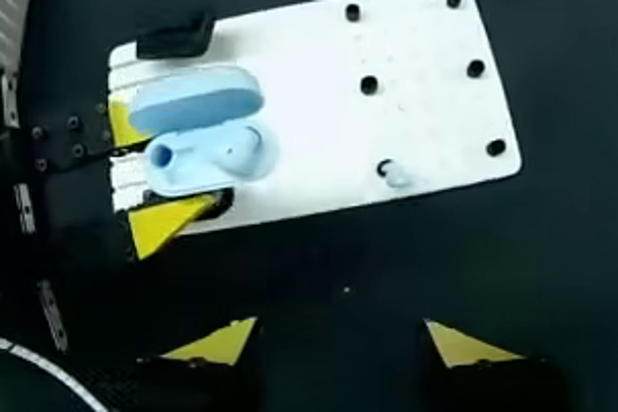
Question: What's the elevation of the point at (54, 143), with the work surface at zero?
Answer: 0.150m

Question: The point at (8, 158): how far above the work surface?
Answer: 0.156m

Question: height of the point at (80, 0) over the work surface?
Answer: 0.000m

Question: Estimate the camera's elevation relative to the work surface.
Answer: 0.297m

